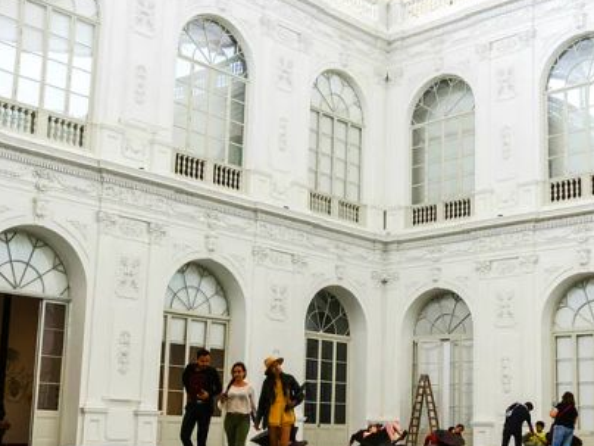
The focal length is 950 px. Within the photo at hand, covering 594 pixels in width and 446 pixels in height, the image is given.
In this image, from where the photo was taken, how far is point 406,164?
73.0 ft

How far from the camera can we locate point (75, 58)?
1730cm

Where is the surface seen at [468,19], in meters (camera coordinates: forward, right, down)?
(21.37, 3.87, -4.58)

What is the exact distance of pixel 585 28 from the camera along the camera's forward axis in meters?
19.3

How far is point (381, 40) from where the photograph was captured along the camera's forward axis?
2291 cm

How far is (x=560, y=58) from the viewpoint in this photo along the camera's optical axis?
1994 cm

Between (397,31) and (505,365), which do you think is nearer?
(505,365)

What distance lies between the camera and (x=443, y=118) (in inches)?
858

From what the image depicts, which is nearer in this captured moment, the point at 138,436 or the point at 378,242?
the point at 138,436

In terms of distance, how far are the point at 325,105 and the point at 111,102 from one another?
5.74 meters

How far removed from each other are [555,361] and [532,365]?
54 cm

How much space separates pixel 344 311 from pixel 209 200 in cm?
482

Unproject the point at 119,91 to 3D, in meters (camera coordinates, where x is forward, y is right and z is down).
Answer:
(17.64, -3.19, -2.36)

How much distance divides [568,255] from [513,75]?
14.0 feet

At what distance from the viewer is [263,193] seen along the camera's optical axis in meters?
19.6

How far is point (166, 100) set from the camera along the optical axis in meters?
18.4

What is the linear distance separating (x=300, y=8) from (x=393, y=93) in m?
3.21

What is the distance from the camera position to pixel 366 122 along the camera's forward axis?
22386 millimetres

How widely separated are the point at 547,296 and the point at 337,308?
5.01 m

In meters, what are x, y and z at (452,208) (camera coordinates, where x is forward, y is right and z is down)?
(21.01, 3.46, -0.33)
